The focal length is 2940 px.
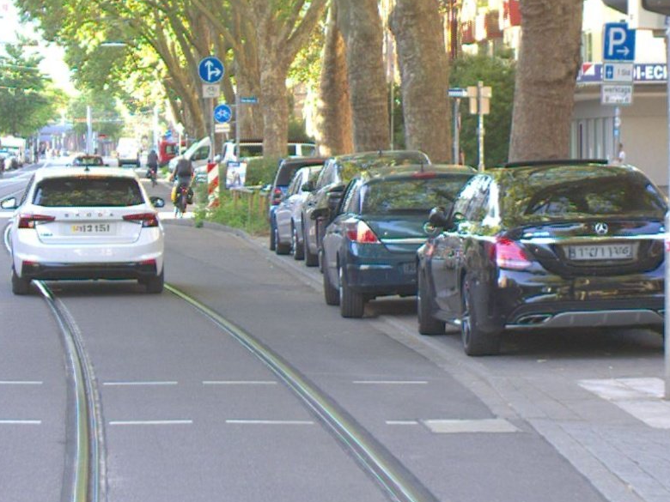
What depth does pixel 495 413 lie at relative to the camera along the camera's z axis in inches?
702

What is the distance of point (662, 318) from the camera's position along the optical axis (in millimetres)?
21721

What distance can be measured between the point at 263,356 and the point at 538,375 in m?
2.84

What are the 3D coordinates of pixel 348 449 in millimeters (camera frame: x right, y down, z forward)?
(69, 1044, 15636)

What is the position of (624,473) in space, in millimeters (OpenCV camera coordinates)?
(1396, 1065, 14322)

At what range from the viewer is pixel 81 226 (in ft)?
105

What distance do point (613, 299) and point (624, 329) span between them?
2.12 ft

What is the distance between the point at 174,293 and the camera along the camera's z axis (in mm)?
32213

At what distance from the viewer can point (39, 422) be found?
55.5ft

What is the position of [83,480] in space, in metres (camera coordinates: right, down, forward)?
(-1.20, 1.09, 14.03)

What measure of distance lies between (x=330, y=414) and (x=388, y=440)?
1.78 metres

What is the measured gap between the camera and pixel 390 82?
6134cm

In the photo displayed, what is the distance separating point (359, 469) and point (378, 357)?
7812mm

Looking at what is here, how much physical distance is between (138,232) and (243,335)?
6.74m

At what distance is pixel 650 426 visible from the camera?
17195mm

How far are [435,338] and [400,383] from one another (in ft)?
17.1

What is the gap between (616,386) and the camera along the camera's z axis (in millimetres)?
19687

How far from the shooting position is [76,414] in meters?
17.6
